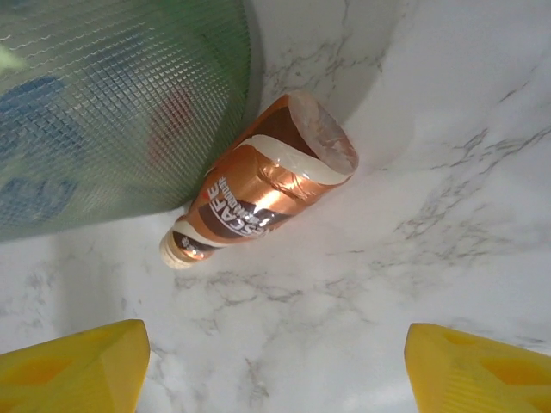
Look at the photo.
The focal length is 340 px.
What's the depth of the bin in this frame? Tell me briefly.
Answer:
Close to 14.6 cm.
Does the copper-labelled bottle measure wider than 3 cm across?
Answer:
yes
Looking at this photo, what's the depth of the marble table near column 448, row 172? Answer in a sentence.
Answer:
It's about 18.6 cm away.
